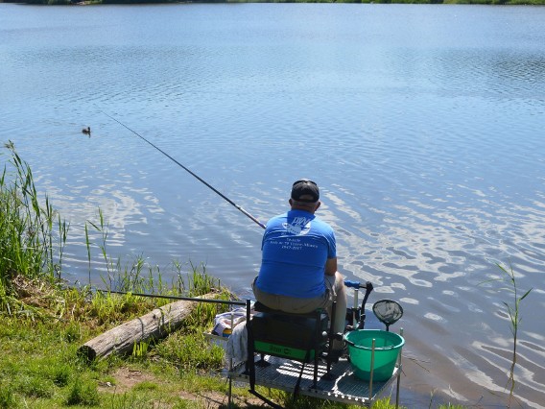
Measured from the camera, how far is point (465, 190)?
12077 mm

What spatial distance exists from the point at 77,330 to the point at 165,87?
16.6 meters

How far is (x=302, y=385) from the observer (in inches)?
190

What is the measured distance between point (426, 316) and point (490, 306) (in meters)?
0.72

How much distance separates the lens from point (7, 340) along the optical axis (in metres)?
6.06

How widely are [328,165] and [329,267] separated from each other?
8590 mm

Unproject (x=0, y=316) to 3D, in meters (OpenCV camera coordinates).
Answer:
(-2.22, 0.91, 6.48)

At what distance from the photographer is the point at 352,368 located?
5.06 meters

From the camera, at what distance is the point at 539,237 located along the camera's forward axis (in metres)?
10.0

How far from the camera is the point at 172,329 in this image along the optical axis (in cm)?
666

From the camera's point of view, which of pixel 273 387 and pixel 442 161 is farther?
pixel 442 161

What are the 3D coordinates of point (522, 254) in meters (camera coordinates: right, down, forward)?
(2.96, 0.60, 9.42)

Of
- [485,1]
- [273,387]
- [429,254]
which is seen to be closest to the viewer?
[273,387]

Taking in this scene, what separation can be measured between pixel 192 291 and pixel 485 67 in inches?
789

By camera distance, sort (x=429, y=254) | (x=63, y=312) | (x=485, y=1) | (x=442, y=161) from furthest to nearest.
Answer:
(x=485, y=1) > (x=442, y=161) > (x=429, y=254) > (x=63, y=312)

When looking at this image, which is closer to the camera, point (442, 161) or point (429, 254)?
point (429, 254)

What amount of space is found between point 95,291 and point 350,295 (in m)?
2.53

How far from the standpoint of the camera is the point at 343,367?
5.11m

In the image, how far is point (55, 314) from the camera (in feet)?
22.0

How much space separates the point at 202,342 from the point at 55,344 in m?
1.18

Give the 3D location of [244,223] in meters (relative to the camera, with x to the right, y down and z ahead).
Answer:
(-0.39, 0.25, 10.81)

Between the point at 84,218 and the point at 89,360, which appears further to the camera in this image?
the point at 84,218

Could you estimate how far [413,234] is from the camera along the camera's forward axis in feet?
33.5
